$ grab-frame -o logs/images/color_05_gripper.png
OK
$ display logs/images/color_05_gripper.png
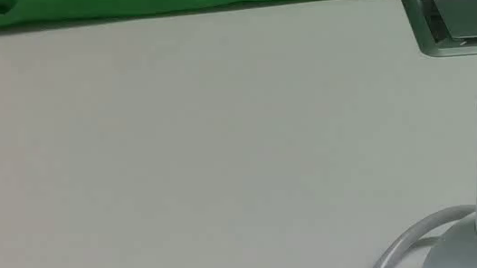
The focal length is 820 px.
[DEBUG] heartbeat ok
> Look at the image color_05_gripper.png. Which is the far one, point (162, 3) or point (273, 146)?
point (162, 3)
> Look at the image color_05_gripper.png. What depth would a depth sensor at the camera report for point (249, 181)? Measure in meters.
0.435
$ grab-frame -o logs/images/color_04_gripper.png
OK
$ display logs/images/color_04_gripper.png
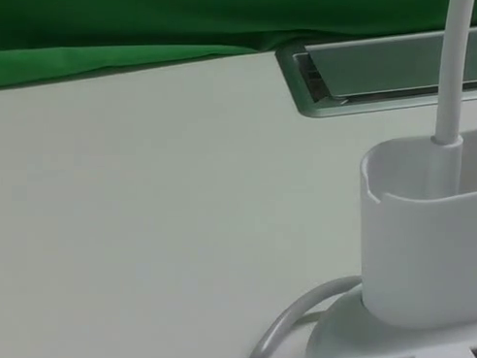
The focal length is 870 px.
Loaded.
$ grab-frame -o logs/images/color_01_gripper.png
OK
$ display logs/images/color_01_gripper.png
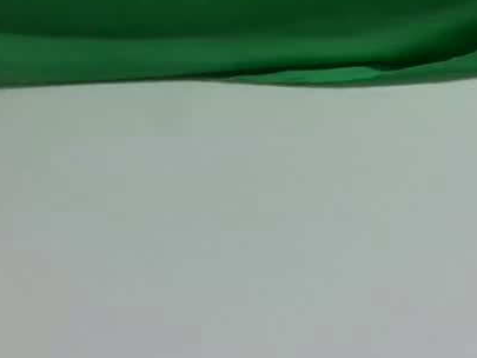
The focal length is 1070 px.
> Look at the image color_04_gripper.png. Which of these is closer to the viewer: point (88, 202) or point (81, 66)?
point (88, 202)
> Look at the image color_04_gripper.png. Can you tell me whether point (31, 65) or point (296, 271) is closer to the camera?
point (296, 271)
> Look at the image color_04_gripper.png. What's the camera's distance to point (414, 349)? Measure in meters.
0.310
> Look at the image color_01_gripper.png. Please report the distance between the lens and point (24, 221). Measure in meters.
0.493
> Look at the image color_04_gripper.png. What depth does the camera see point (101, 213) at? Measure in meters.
0.468
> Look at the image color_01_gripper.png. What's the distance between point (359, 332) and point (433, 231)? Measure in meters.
0.077
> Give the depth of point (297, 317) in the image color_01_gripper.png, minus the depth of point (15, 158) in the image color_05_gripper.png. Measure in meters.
-0.066
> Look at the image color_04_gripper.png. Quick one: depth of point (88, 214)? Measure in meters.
0.469
